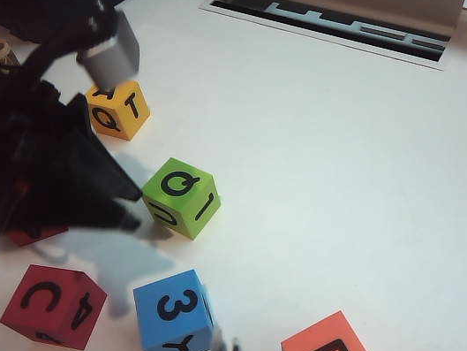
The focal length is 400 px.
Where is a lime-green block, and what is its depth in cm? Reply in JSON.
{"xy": [181, 197], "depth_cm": 37.2}
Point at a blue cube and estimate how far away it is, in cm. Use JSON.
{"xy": [175, 318], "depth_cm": 30.4}
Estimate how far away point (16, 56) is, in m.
0.62
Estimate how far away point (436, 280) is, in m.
0.36
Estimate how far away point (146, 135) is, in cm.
49.7
